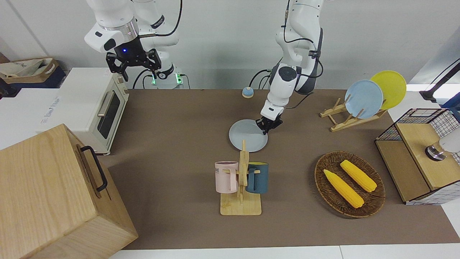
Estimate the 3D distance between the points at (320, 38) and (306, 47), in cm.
36.7
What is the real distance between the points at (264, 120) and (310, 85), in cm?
24.1
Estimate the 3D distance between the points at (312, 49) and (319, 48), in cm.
2.5
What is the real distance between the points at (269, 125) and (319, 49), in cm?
37.3
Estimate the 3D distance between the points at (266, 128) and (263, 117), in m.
0.082
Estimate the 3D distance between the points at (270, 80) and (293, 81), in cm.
11.2
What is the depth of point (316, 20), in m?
0.816
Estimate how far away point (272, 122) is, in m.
0.997
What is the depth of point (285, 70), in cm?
80.7
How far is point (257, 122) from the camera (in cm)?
99.6
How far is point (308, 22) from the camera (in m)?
0.811
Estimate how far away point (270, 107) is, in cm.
88.6
